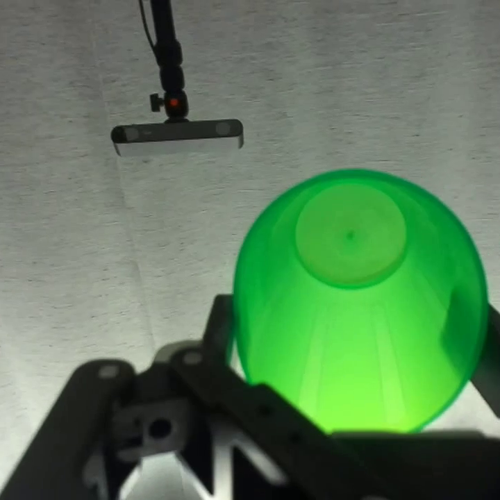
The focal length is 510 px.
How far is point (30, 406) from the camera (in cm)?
109.5
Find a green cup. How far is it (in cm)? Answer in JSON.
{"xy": [354, 323], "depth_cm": 16.8}
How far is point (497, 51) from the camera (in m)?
0.949
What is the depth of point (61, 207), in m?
0.959
